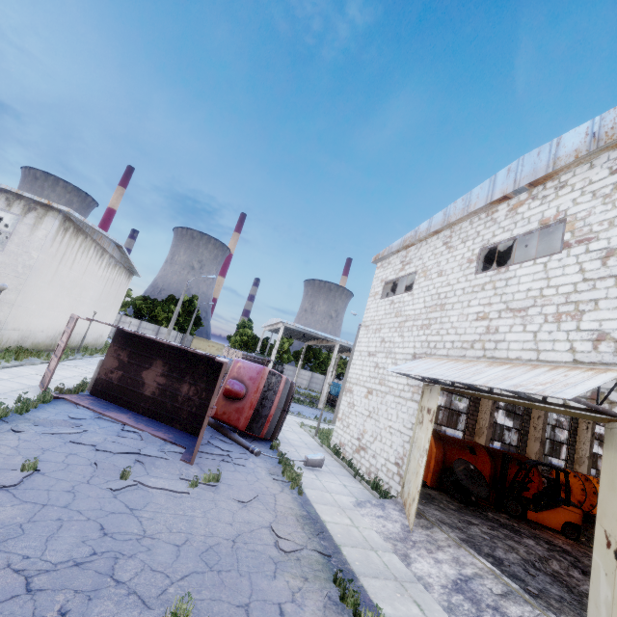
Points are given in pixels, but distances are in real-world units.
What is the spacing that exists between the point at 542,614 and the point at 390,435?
6400 millimetres

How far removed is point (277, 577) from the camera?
5.45 m

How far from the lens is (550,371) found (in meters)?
6.93

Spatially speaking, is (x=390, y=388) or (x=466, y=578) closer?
(x=466, y=578)

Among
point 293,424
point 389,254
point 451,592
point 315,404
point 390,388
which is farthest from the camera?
point 315,404

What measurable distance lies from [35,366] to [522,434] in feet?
94.1

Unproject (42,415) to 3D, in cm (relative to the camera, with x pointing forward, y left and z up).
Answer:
(950, 818, -331)

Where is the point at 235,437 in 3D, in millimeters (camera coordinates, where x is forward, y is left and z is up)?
(12586, 2969, -5251)

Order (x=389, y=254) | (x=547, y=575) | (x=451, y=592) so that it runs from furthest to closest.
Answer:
(x=389, y=254) → (x=547, y=575) → (x=451, y=592)

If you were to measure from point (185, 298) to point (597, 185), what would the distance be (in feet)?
200

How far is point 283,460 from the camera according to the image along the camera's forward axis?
11672 millimetres

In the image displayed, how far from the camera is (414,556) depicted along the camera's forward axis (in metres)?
7.47

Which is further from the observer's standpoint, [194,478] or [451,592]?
[194,478]

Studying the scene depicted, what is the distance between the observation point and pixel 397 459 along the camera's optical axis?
1141 centimetres

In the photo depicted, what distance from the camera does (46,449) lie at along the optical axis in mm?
7520

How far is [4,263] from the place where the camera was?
1547 cm

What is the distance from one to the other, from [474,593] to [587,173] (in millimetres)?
10499

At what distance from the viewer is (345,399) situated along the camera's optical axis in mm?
16844

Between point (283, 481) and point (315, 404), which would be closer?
point (283, 481)

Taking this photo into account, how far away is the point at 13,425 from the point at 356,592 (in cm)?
938

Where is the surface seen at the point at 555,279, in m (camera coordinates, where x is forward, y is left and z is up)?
(8.07, -6.47, 0.77)

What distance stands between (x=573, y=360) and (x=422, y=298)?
6.54 meters

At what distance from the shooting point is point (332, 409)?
36.6 meters
